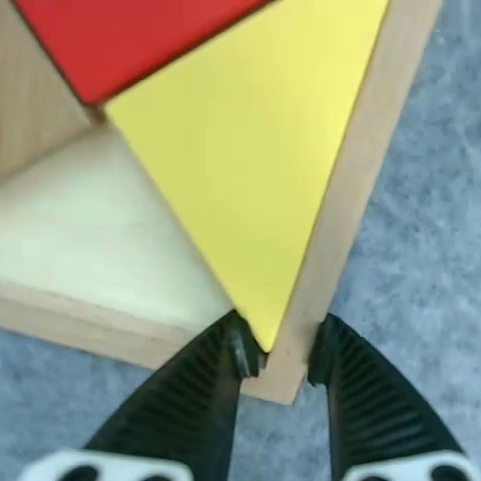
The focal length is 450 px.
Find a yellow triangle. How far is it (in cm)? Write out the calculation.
Location: (233, 129)
Edges: (108, 103), (328, 176)
Span in pixels = √((328 − 108)² + (176 − 103)²) = 232 px
Real span ≈ 5.0 cm
Depth = focal length × real span / span in pixels = 450 × 5.0 / 232 = 9.7 cm
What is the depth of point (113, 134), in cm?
10.9
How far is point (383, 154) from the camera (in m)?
0.104
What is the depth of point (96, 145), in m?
0.110
